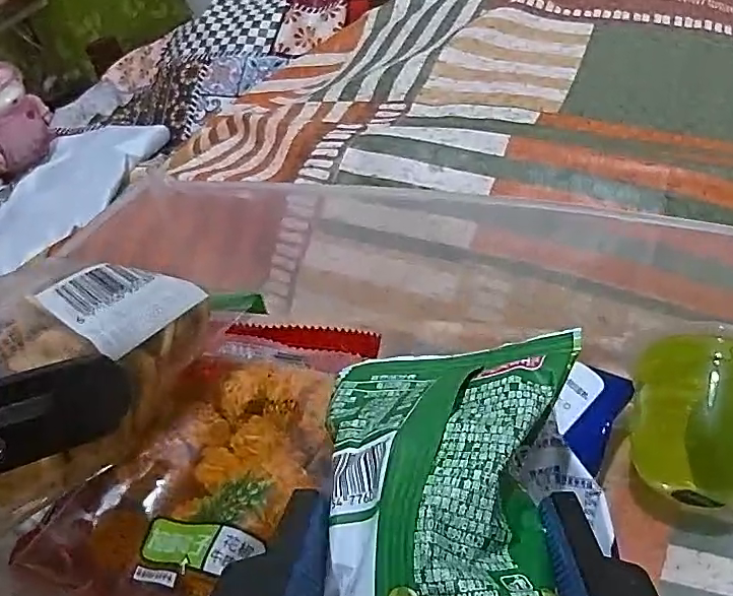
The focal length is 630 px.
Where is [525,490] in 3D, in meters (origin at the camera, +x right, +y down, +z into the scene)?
(0.029, 0.035, 0.109)

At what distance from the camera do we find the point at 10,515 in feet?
0.40

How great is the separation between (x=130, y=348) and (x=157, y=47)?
3.387ft

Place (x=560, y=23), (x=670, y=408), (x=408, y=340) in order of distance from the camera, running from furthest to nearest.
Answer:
(x=560, y=23), (x=408, y=340), (x=670, y=408)

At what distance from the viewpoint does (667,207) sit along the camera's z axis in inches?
9.47

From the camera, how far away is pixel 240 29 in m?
0.90

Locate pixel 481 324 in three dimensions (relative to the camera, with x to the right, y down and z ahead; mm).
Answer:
(45, 10, 246)

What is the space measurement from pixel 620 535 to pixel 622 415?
1.51 inches

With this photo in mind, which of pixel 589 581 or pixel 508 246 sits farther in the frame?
pixel 508 246

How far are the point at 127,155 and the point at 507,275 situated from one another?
655 millimetres

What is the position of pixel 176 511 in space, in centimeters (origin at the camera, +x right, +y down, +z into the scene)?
(-4.6, 4.9, 13.8)

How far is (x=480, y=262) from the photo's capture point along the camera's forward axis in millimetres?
264

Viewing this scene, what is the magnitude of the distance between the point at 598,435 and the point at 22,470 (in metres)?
0.15

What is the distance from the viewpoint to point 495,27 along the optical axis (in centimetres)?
37.1

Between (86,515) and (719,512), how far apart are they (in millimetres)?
181

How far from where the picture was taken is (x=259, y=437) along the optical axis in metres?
0.15

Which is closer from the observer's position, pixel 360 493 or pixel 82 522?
pixel 360 493

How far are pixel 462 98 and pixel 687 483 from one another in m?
0.25

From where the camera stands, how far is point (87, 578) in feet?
0.47

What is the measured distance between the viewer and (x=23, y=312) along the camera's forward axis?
147 millimetres

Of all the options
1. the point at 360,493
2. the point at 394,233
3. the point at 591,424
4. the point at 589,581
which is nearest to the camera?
the point at 589,581

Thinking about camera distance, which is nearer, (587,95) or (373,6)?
(587,95)

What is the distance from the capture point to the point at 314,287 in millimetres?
291
